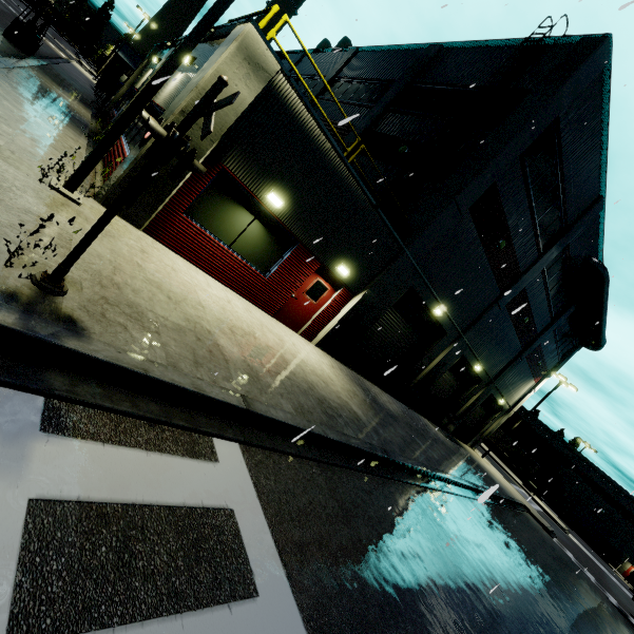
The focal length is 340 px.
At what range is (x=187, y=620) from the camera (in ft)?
8.20

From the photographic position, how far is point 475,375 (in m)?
22.9

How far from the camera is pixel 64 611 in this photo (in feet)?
6.75

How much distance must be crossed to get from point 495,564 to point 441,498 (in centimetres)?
194

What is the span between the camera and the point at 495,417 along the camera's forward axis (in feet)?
93.9

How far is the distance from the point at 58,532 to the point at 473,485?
16019mm

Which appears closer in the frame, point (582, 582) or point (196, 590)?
point (196, 590)

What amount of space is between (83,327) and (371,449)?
20.9 ft

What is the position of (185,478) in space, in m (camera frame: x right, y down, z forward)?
(-1.35, 1.65, 3.52)

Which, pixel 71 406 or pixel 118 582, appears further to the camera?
pixel 71 406

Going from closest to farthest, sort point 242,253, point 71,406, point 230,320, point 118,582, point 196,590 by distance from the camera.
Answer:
point 118,582 → point 196,590 → point 71,406 → point 230,320 → point 242,253

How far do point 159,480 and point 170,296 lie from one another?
3.69m

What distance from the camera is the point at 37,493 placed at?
2.43 metres

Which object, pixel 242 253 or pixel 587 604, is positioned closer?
pixel 242 253

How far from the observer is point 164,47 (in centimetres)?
1672

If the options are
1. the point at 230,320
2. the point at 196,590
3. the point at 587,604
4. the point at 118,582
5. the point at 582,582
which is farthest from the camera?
the point at 582,582

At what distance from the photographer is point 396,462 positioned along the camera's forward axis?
28.9 ft

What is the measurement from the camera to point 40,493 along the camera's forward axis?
244cm

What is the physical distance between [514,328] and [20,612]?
77.2 ft

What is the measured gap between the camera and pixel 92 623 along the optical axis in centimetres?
210

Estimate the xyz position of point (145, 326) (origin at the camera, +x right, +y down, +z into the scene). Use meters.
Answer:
(-2.37, 0.13, 4.72)

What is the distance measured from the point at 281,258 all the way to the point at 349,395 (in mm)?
4786

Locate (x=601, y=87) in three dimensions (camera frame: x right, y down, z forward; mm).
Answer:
(11059, -8928, 12700)
